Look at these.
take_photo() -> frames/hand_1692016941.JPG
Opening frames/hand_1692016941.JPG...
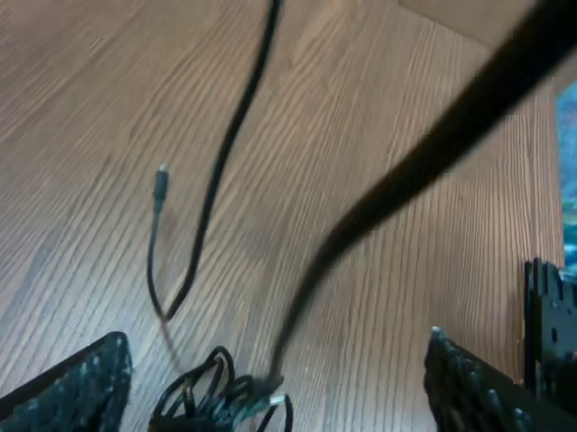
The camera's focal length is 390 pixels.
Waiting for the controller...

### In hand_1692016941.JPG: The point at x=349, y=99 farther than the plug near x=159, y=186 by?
13 cm

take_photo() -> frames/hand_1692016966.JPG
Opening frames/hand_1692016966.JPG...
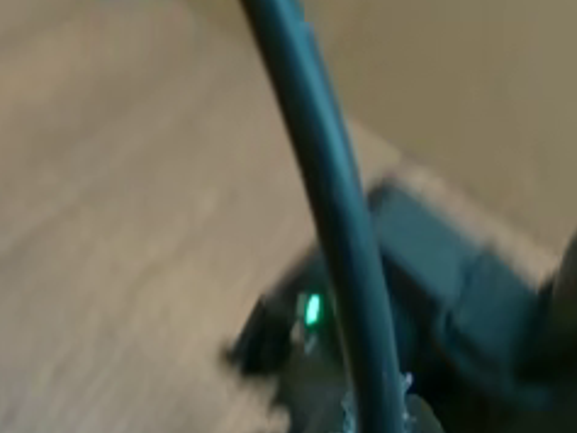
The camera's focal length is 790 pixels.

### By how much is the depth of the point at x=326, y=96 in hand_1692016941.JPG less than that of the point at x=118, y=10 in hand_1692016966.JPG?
36 cm

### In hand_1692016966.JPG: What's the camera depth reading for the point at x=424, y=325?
29 cm

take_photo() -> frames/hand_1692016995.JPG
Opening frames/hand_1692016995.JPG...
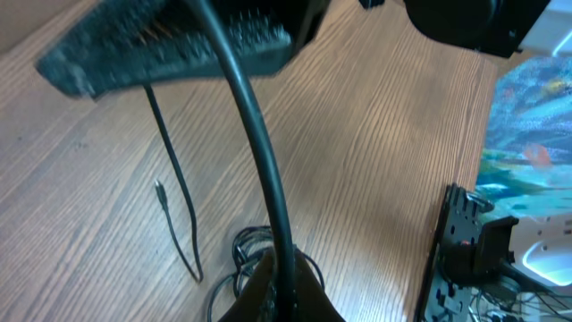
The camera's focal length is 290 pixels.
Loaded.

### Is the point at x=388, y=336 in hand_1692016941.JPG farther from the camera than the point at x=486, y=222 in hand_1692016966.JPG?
nope

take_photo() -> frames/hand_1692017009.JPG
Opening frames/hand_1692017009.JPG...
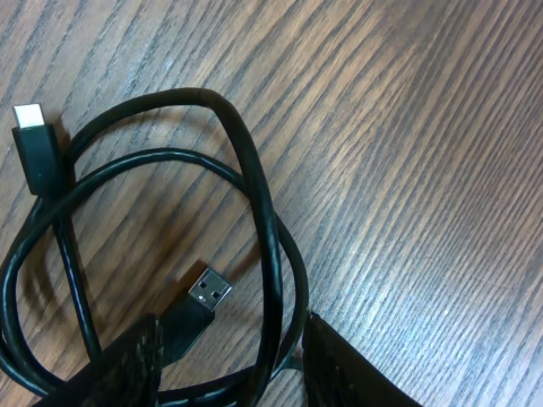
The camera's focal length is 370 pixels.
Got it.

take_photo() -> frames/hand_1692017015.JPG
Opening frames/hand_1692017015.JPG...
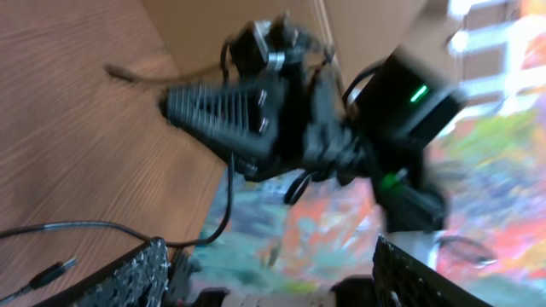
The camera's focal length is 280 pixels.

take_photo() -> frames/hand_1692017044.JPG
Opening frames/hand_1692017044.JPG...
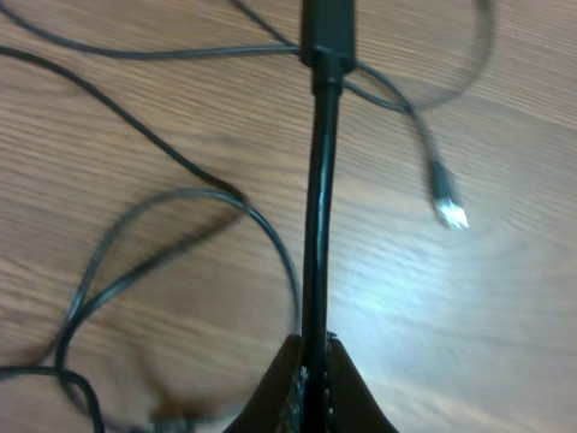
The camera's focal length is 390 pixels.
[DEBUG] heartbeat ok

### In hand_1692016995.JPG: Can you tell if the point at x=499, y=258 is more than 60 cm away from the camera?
nope

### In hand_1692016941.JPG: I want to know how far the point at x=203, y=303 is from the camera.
35 cm

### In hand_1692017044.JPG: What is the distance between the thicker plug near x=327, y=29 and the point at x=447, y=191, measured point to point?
20 cm

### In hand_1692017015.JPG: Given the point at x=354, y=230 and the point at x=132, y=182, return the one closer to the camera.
the point at x=132, y=182

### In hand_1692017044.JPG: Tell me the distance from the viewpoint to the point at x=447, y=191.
26 cm

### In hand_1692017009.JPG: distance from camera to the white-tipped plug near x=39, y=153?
11 cm

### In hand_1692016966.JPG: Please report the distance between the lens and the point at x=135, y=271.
66 cm

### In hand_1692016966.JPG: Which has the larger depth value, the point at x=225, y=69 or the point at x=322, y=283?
the point at x=225, y=69

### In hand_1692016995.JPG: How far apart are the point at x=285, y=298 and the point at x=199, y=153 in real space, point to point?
41 cm

